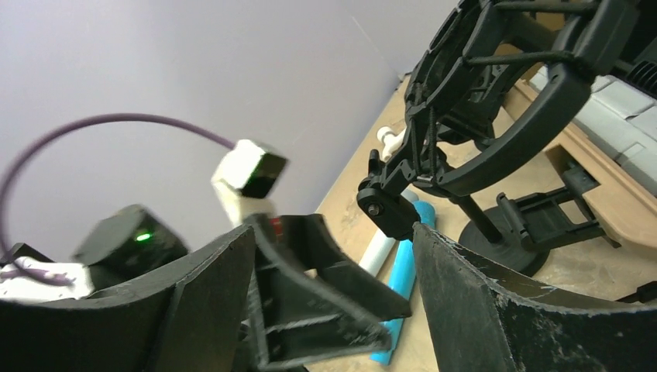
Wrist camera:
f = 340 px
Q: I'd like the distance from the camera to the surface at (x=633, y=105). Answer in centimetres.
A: roughly 24.9cm
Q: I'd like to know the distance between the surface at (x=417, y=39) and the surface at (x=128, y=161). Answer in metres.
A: roughly 0.710m
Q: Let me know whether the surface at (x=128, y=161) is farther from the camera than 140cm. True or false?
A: false
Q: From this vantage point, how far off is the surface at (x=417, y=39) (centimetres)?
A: roughly 82.7cm
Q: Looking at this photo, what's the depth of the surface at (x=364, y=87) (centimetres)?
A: roughly 93.1cm
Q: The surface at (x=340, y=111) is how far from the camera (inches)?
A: roughly 35.4in
